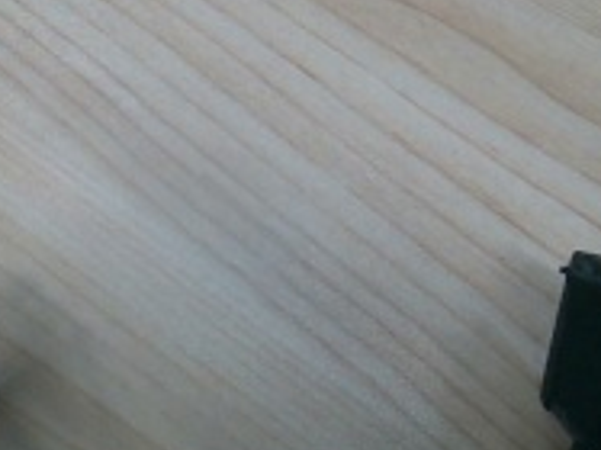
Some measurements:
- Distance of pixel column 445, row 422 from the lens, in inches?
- ~4.1 in
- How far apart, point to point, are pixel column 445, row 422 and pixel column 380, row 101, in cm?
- ~5.8 cm
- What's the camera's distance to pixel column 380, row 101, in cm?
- ~13.1 cm
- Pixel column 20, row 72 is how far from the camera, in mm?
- ~125 mm
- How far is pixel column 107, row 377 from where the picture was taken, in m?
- ~0.099 m
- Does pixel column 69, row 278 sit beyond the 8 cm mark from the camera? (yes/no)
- yes
